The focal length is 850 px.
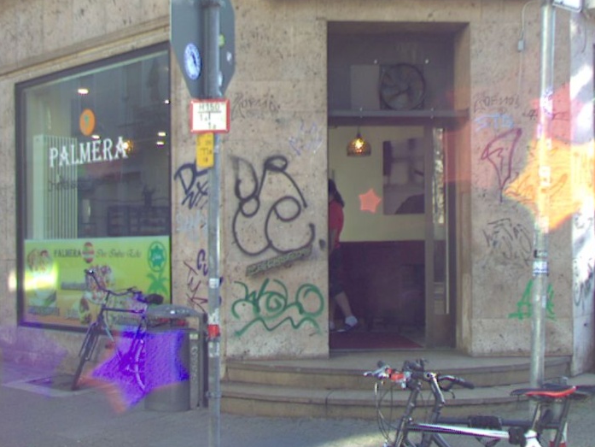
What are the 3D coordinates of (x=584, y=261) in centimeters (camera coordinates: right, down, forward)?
(258, 34, 787)

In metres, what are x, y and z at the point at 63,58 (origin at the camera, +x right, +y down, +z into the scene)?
(-2.52, -1.71, 9.05)

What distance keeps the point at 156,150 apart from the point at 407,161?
17.7ft

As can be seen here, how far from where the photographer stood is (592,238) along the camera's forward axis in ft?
26.5

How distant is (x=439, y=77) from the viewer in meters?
8.08

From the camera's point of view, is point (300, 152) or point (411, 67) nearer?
point (300, 152)

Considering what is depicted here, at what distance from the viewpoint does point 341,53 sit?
314 inches

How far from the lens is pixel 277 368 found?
7.08 metres

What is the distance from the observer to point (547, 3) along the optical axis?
3.87m

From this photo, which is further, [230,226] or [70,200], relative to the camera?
[70,200]

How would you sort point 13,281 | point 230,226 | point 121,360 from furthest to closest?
1. point 13,281
2. point 121,360
3. point 230,226

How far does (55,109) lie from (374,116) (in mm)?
4278

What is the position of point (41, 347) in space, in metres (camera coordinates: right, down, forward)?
(-2.86, 1.34, 9.32)

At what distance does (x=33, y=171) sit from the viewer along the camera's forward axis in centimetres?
986

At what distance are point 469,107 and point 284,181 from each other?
183 cm

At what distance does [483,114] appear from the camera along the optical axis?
25.0 feet

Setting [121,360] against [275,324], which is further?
[121,360]

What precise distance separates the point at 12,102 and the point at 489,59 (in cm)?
546

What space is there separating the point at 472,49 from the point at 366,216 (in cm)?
475

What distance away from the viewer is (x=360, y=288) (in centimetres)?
1000

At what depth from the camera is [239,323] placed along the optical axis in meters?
7.33

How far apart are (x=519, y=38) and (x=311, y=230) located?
8.18 ft

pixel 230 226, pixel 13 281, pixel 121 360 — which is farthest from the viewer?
pixel 13 281
